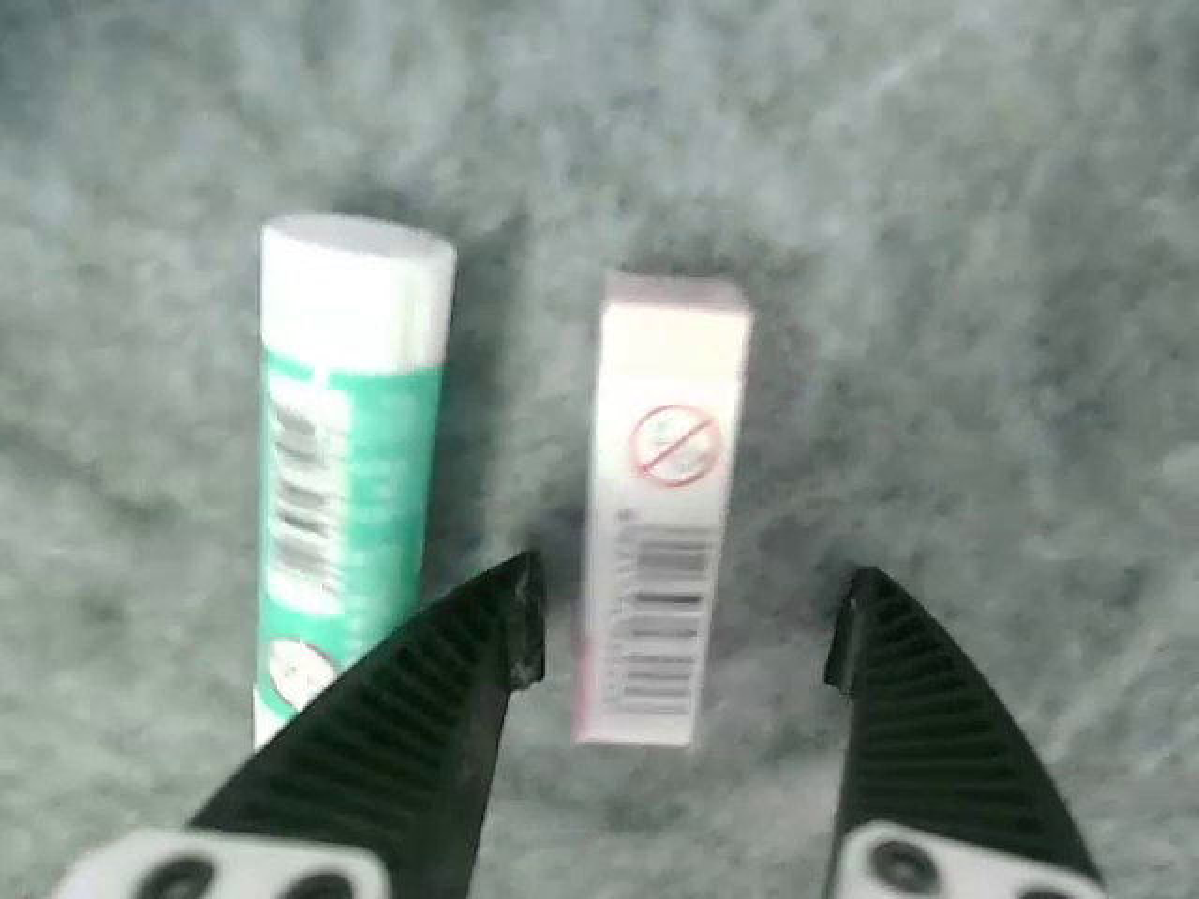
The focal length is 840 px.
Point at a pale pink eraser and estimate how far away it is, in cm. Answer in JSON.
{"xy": [662, 504], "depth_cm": 9.7}
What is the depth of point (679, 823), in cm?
13.5
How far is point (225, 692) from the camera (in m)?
0.12
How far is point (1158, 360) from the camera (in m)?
0.11
